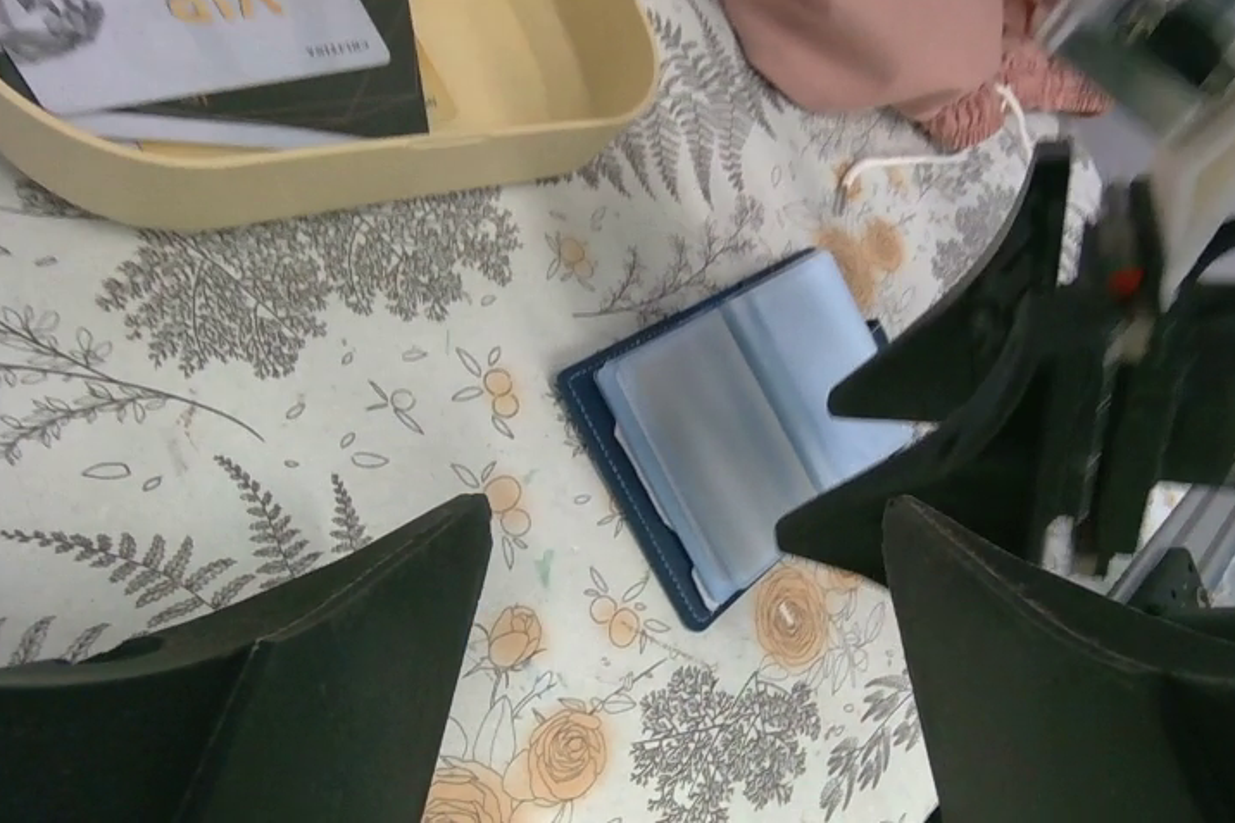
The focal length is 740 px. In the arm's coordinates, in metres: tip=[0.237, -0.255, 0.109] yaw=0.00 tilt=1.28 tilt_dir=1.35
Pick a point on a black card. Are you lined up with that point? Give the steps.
Black card: pixel (369, 100)
Where the gripper would land if it went straight down: (493, 566)
Gap right in the image ≈ -0.060 m
Gap up in the image ≈ 0.123 m
Image right, in the arm's axes = (cos(yaw), sin(yaw)) = (cos(0.00), sin(0.00)) = (1.000, 0.000)
Image up, in the arm's axes = (-sin(yaw), cos(yaw)) = (0.000, 1.000)
Move = gap right × image right + gap up × image up = -0.060 × (1.000, 0.000) + 0.123 × (0.000, 1.000) = (-0.060, 0.123) m
New position = tip + move = (0.237, -0.255) + (-0.060, 0.123) = (0.177, -0.132) m
Length of the move = √((-0.060)² + 0.123²) = 0.137 m
Lined up (within 0.02 m)? 0.137 ≥ 0.02, so no
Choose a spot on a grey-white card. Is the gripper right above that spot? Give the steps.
Grey-white card: pixel (188, 37)
Where the gripper would land if it went straight down: (493, 566)
Gap right in the image ≈ -0.104 m
Gap up in the image ≈ 0.119 m
Image right, in the arm's axes = (cos(yaw), sin(yaw)) = (cos(0.00), sin(0.00)) = (1.000, 0.000)
Image up, in the arm's axes = (-sin(yaw), cos(yaw)) = (0.000, 1.000)
Move = gap right × image right + gap up × image up = -0.104 × (1.000, 0.000) + 0.119 × (0.000, 1.000) = (-0.104, 0.119) m
New position = tip + move = (0.237, -0.255) + (-0.104, 0.119) = (0.133, -0.136) m
Length of the move = √((-0.104)² + 0.119²) = 0.158 m
Lined up (within 0.02 m)? 0.158 ≥ 0.02, so no
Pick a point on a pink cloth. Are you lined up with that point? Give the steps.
Pink cloth: pixel (863, 47)
Where the gripper would land if it went straight down: (493, 566)
Gap right in the image ≈ 0.139 m
Gap up in the image ≈ 0.248 m
Image right, in the arm's axes = (cos(yaw), sin(yaw)) = (cos(0.00), sin(0.00)) = (1.000, 0.000)
Image up, in the arm's axes = (-sin(yaw), cos(yaw)) = (0.000, 1.000)
Move = gap right × image right + gap up × image up = 0.139 × (1.000, 0.000) + 0.248 × (0.000, 1.000) = (0.139, 0.248) m
New position = tip + move = (0.237, -0.255) + (0.139, 0.248) = (0.376, -0.007) m
Length of the move = √(0.139² + 0.248²) = 0.284 m
Lined up (within 0.02 m)? 0.284 ≥ 0.02, so no
